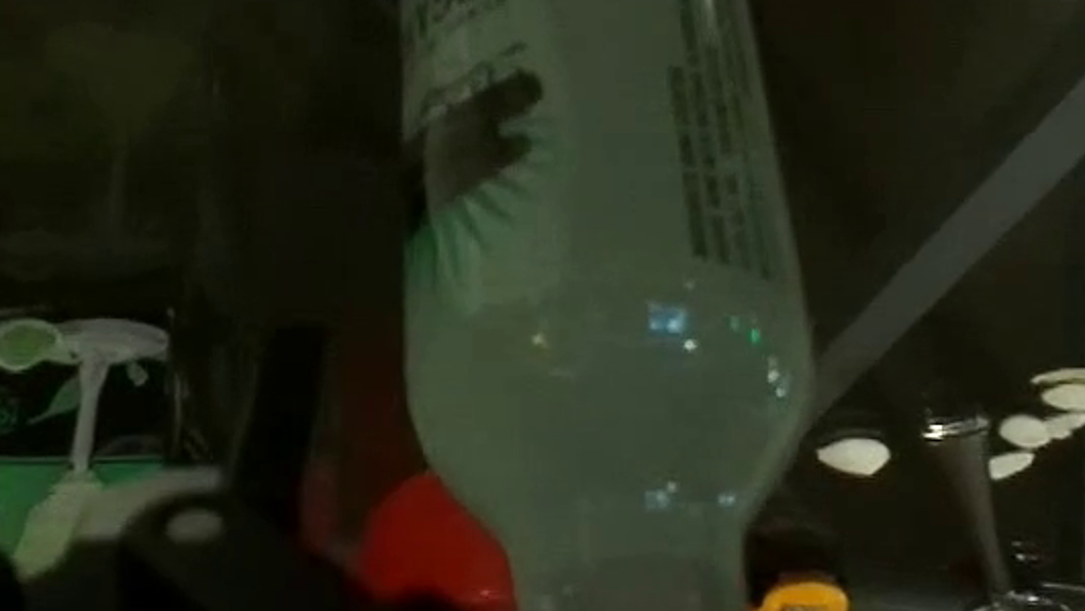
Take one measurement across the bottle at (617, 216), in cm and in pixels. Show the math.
True size: about 4.4 cm
Edges: (420, 221), (790, 213)
Size in the image = sqrt((790 - 420)^2 + (221 - 213)^2) = 370 px
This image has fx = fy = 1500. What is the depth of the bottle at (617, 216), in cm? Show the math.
Distance from the camera = focal length * true size / size in the image = 1500 * 4.4 / 370 = 17.8 cm
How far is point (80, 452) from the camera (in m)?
0.31
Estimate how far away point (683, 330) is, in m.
0.16
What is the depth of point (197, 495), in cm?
11.8
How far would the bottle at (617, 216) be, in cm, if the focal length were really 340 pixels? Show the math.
Distance from the camera = focal length * true size / size in the image = 340 * 4.4 / 370 = 4.0 cm
